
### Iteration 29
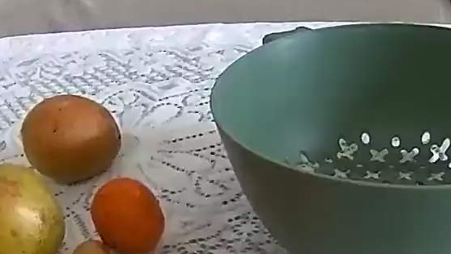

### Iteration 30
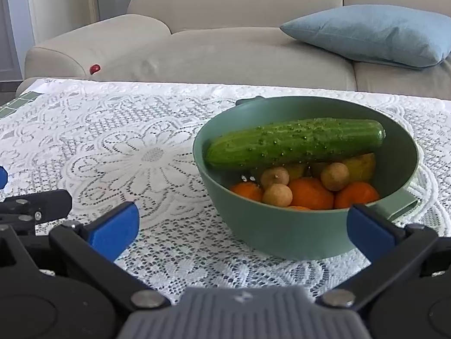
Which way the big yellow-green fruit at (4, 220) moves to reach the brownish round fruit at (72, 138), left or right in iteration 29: right.
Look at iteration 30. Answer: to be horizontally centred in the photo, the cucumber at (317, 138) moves left.
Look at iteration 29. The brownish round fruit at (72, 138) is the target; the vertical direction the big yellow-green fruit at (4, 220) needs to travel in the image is up.
